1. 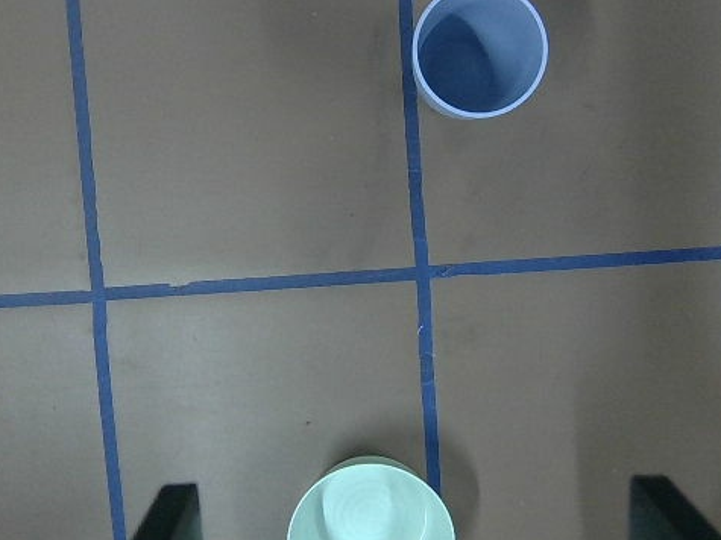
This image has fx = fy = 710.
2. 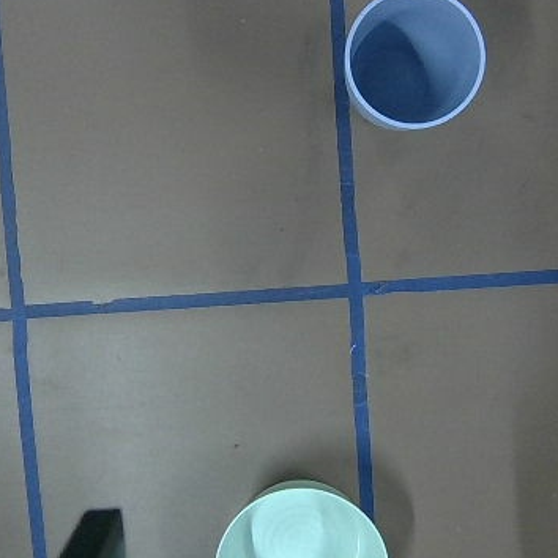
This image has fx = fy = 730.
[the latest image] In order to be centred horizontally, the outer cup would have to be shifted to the left.
